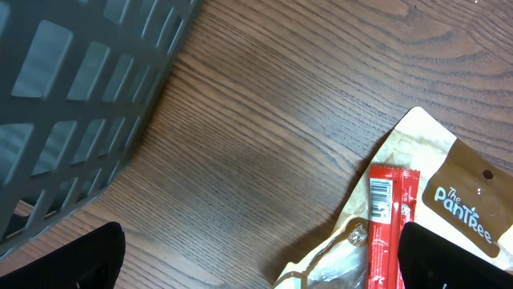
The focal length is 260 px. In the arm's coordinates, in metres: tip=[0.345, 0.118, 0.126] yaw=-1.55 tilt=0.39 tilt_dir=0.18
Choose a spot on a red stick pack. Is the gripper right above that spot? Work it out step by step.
Red stick pack: at (394, 181)
Where the gripper would land: (267, 173)
Offset right in the picture ≈ 0.096 m
Offset up in the picture ≈ 0.001 m
Picture right, in the arm's axes = (cos(yaw), sin(yaw)) = (cos(-1.55), sin(-1.55)) = (0.021, -1.000)
Picture up, in the arm's axes = (-sin(yaw), cos(yaw)) = (1.000, 0.021)
Move = offset right * picture right + offset up * picture up = 0.096 * (0.021, -1.000) + 0.001 * (1.000, 0.021) = (0.003, -0.096) m
New position = tip + move = (0.345, 0.118) + (0.003, -0.096) = (0.348, 0.022) m
Distance to move = sqrt(0.003^2 + (-0.096)^2) = 0.096 m
Lined up (within 0.02 m)? 0.096 >= 0.02, so no
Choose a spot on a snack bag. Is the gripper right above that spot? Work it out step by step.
Snack bag: at (463, 207)
Where the gripper would land: (267, 173)
Offset right in the picture ≈ 0.151 m
Offset up in the picture ≈ -0.020 m
Picture right, in the arm's axes = (cos(yaw), sin(yaw)) = (cos(-1.55), sin(-1.55)) = (0.021, -1.000)
Picture up, in the arm's axes = (-sin(yaw), cos(yaw)) = (1.000, 0.021)
Move = offset right * picture right + offset up * picture up = 0.151 * (0.021, -1.000) + (-0.020) * (1.000, 0.021) = (-0.017, -0.151) m
New position = tip + move = (0.345, 0.118) + (-0.017, -0.151) = (0.328, -0.033) m
Distance to move = sqrt((-0.017)^2 + (-0.151)^2) = 0.152 m
Lined up (within 0.02 m)? 0.152 >= 0.02, so no
